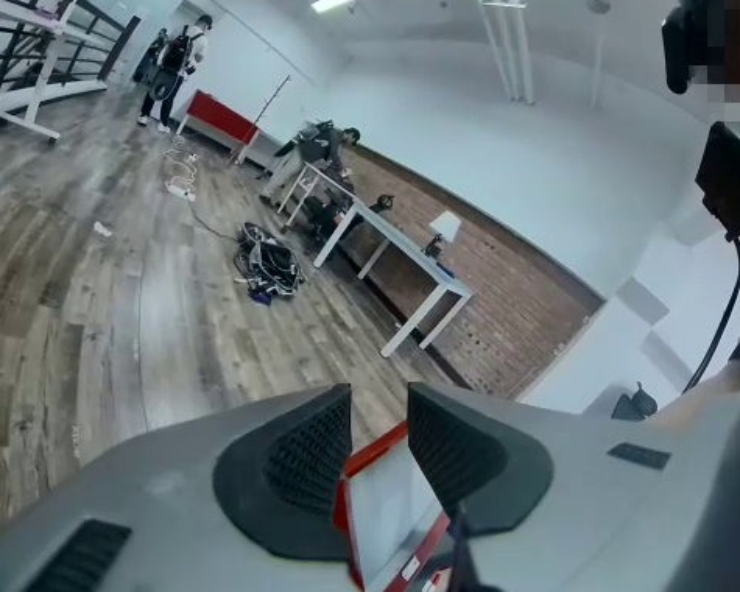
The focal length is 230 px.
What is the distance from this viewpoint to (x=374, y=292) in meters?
2.719

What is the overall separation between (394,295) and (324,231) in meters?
1.049

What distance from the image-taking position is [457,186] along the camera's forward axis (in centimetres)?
219.2

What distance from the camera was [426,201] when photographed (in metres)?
2.498

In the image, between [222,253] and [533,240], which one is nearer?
[222,253]

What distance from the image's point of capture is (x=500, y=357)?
192.7cm

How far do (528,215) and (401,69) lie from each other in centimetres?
320.3

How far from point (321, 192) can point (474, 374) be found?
2465mm

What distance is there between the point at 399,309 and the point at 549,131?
2426 millimetres

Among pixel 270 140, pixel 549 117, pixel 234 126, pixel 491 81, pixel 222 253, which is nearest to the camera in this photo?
pixel 222 253

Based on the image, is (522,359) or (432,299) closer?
(432,299)

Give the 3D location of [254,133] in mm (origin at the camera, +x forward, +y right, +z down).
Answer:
(3204, -1981, -2706)

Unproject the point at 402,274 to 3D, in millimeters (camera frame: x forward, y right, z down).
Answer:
(2554, 359, -228)

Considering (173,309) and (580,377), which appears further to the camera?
(580,377)

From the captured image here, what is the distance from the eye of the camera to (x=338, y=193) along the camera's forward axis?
8.665 feet

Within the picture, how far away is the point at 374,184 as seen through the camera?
294.2cm

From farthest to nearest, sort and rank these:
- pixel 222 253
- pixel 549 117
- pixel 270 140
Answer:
1. pixel 270 140
2. pixel 549 117
3. pixel 222 253

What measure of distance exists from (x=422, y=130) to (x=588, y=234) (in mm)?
2192

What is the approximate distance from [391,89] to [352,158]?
127.5cm

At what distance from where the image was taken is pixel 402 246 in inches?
67.77

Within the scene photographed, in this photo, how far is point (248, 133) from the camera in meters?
3.071

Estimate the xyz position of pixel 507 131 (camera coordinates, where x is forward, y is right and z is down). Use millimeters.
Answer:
(1881, 1431, -1680)

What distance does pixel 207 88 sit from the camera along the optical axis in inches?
103.83
